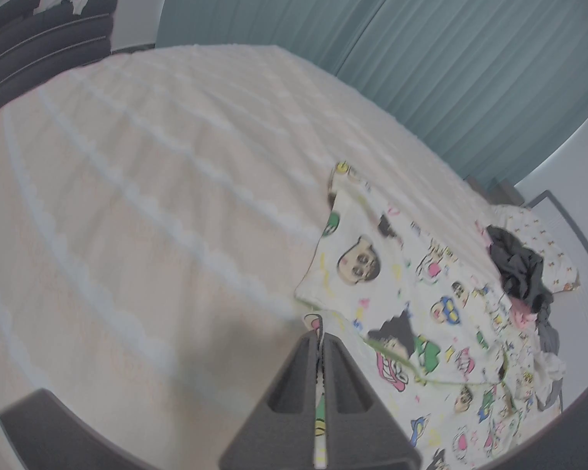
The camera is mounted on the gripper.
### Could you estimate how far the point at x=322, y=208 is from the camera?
0.229 metres

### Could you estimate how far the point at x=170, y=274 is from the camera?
0.136 metres

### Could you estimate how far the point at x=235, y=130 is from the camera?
0.257 metres

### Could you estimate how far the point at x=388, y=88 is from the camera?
1.030 metres

